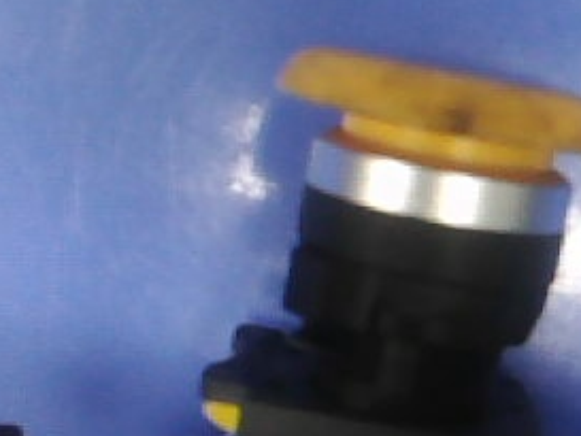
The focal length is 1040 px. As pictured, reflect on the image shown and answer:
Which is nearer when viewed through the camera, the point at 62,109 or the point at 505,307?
the point at 505,307

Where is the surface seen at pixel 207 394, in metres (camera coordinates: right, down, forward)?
(-0.009, 0.019, 0.115)

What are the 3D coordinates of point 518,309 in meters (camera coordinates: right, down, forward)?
(0.024, 0.010, 0.110)

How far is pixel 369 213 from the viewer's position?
108mm

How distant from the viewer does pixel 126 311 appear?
146mm

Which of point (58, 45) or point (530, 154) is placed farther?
point (58, 45)

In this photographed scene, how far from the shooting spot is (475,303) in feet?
0.354

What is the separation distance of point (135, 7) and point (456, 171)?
0.186ft

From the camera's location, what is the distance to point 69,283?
0.483ft

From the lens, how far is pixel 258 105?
14.1 cm

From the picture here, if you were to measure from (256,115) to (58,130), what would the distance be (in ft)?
0.089

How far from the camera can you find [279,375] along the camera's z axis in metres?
0.118

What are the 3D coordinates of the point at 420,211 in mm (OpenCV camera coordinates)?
(13, -1, 107)

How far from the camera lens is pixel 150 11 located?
142 mm

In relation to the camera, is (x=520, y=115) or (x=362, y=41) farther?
(x=362, y=41)

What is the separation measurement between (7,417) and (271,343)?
1.68 inches

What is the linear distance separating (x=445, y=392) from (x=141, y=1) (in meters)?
0.068

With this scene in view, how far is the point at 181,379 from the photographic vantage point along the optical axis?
0.476ft

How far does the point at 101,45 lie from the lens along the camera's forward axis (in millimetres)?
144
